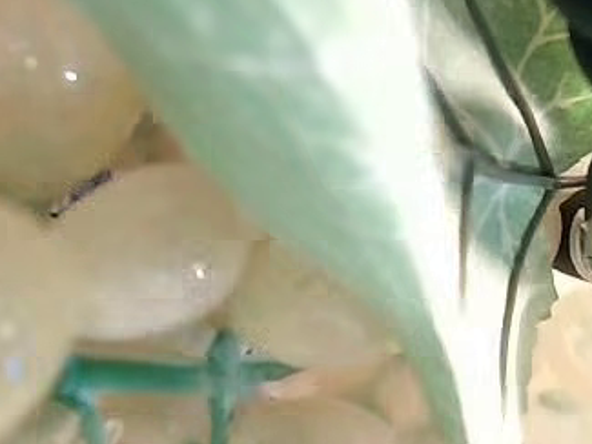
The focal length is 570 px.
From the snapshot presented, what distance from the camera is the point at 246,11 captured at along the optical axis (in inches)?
2.14

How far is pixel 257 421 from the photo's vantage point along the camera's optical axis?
0.10m

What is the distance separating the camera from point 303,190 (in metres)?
0.07

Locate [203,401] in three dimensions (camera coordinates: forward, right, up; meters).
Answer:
(0.090, -0.013, -0.026)

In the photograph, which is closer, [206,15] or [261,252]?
[206,15]

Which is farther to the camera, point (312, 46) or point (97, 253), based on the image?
point (97, 253)

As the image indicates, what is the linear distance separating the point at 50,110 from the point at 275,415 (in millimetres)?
57

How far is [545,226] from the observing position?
9.2 centimetres

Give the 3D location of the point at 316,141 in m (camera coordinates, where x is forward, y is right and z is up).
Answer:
(0.063, 0.002, 0.009)

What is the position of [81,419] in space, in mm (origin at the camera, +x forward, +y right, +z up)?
(83, -27, -26)

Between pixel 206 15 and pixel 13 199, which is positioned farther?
pixel 13 199

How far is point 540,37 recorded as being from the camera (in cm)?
7.6

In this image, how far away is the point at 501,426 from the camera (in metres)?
0.10

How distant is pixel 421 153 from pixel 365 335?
0.03 metres

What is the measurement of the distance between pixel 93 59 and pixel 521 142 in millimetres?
61

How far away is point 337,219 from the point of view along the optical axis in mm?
70

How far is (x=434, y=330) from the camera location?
8.3 centimetres

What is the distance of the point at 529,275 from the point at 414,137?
0.134 ft

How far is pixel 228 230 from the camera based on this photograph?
82mm

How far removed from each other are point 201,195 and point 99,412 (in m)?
0.03
